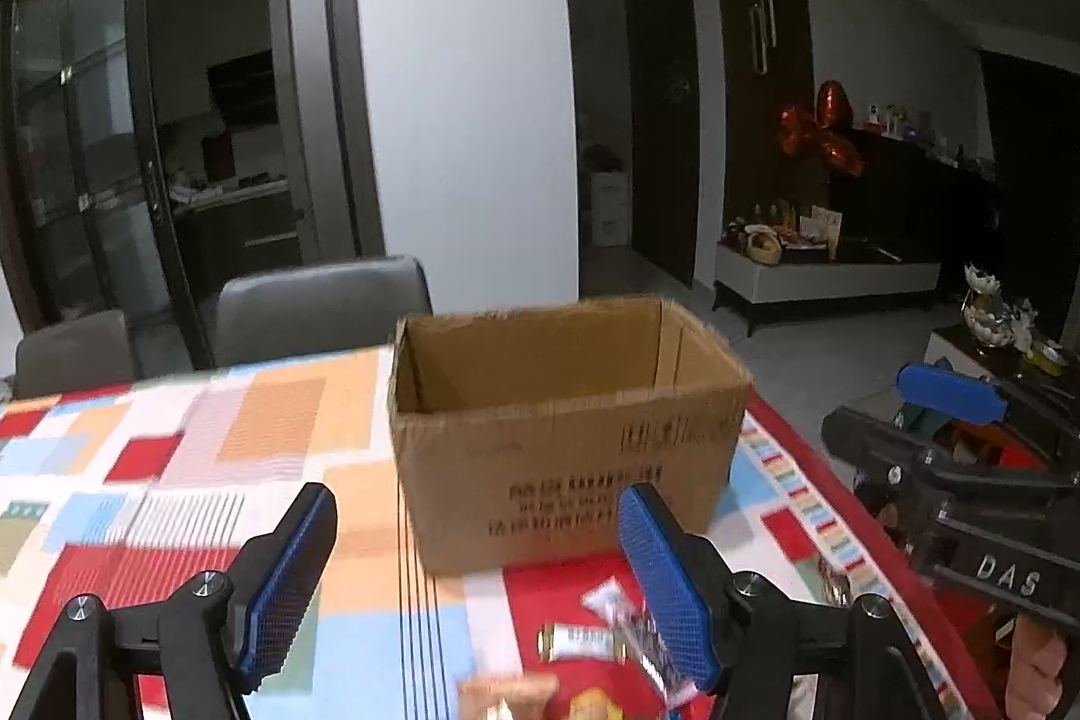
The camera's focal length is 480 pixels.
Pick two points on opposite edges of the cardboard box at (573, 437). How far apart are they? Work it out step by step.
Physical span: about 19.9 cm
Edge pixels: (560, 306), (585, 555)
Span in pixels = sqrt((585 - 560)^2 + (555 - 306)^2) = 250 px
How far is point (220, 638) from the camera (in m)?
0.063
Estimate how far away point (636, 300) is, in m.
0.390
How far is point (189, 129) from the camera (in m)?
2.962
